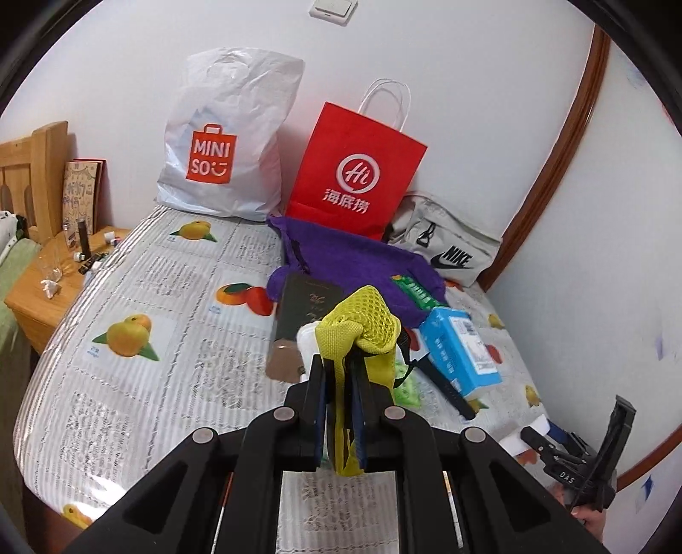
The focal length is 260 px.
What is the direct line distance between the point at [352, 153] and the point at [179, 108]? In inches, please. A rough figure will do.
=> It's about 13in.
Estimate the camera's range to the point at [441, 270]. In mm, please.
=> Maybe 630mm.
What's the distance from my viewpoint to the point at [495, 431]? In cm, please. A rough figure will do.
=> Its depth is about 33cm.
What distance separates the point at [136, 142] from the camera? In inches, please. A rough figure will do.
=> It's roughly 17in from the lens.
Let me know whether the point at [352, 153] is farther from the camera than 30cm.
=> Yes.
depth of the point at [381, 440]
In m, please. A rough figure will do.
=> 0.06m, roughly.
